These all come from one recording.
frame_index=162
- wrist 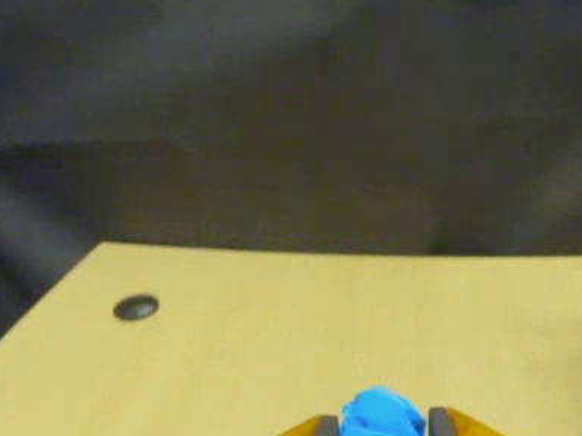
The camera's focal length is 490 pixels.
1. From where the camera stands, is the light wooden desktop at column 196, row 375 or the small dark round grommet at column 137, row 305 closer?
light wooden desktop
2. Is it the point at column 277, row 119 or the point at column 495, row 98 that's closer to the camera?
point at column 495, row 98
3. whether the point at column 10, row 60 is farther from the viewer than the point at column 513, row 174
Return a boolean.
true
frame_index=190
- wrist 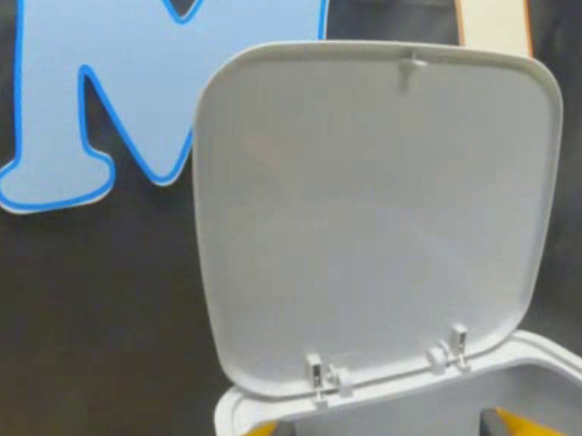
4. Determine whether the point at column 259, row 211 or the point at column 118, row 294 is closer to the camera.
point at column 259, row 211
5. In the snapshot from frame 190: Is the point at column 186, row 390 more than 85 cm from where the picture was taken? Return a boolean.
false
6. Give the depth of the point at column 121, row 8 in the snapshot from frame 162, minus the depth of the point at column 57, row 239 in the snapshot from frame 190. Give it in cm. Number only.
10.5
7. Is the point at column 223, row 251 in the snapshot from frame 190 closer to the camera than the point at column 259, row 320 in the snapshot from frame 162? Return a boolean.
true
